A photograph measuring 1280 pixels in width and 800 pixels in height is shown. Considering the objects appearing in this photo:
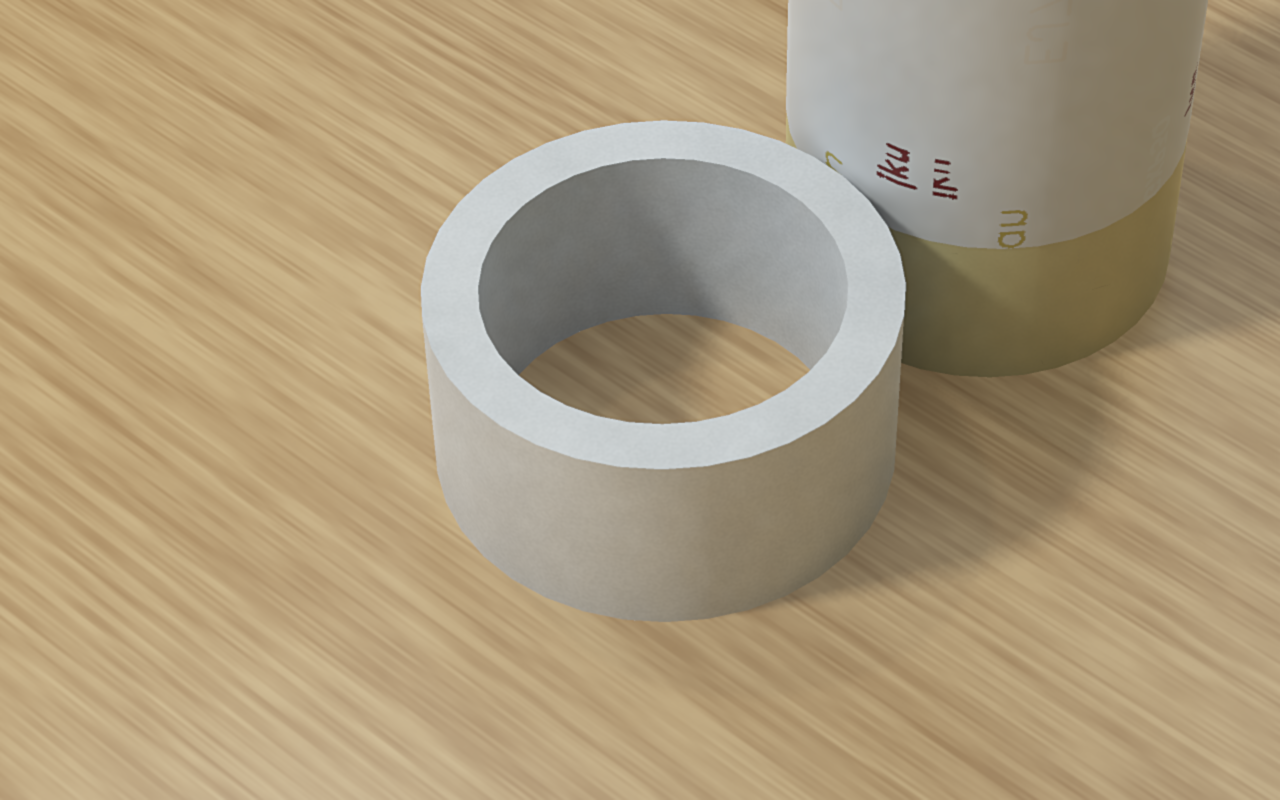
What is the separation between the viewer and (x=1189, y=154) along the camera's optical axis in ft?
2.48

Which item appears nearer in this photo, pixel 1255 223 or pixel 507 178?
pixel 507 178

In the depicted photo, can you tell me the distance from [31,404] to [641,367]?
0.440ft

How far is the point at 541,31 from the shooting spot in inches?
31.05

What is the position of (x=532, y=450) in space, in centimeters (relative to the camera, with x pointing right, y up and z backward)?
(-2.1, -1.0, -63.6)

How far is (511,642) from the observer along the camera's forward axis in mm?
662

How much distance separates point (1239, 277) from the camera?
72.8 cm

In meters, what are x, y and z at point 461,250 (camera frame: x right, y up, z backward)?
(-0.037, 0.031, -0.671)

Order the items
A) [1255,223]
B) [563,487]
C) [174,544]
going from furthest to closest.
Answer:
[1255,223] > [174,544] > [563,487]

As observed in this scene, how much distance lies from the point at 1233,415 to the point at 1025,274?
57 millimetres

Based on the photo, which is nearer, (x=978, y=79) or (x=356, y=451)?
(x=978, y=79)

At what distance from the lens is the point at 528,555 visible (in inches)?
26.11

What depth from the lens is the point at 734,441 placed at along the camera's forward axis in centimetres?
63.4

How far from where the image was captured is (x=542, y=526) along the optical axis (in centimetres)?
65.3

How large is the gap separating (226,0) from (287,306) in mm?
108

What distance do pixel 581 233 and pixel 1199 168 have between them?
0.504 ft

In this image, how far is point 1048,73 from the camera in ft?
2.11

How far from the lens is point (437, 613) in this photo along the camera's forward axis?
66.8cm

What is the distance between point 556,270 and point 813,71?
73mm

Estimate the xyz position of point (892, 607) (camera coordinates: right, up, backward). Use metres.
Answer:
(0.052, -0.043, -0.666)

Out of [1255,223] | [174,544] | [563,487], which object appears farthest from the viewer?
[1255,223]

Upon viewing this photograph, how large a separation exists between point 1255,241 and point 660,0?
16.0 cm

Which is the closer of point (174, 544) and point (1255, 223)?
point (174, 544)
